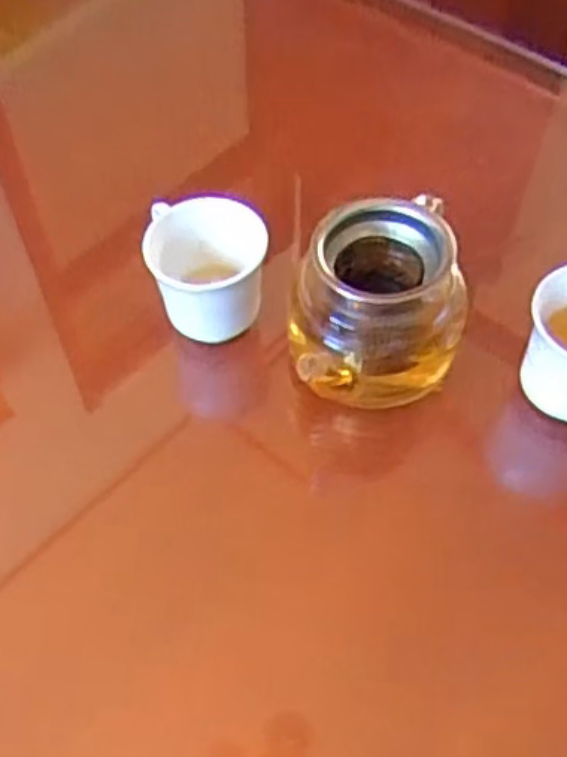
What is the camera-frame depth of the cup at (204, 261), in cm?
51.3
